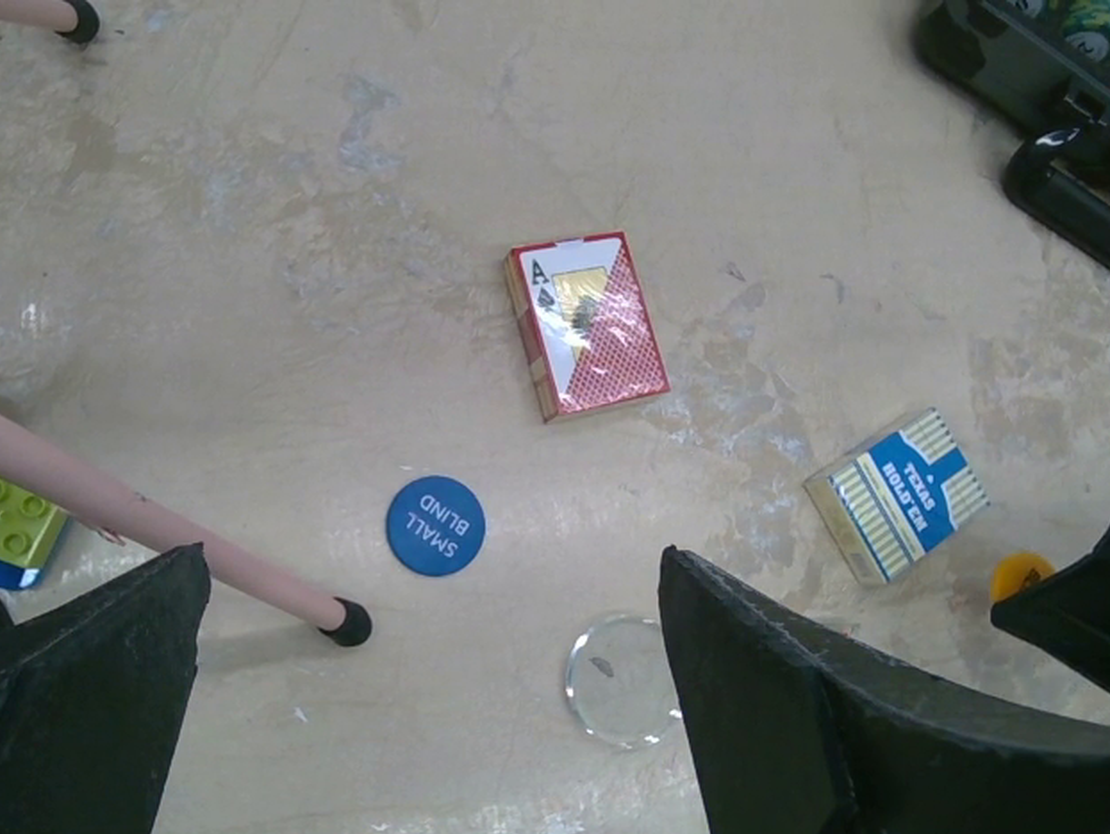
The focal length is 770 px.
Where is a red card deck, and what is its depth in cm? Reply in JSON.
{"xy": [588, 325], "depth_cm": 39.4}
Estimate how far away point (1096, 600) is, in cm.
34.9
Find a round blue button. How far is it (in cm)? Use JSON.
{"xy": [436, 525], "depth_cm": 37.6}
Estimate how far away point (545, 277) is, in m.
0.393
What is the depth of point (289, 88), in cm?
40.2
